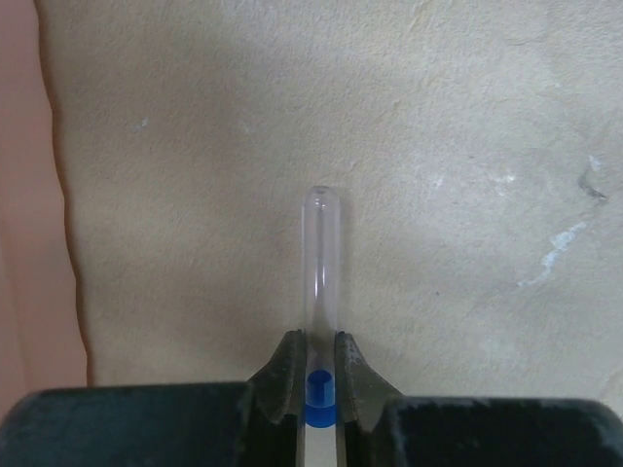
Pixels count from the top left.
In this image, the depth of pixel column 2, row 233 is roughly 4.5 inches.
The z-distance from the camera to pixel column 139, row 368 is 6.5 inches.
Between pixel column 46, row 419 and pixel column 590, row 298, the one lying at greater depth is pixel column 590, row 298.
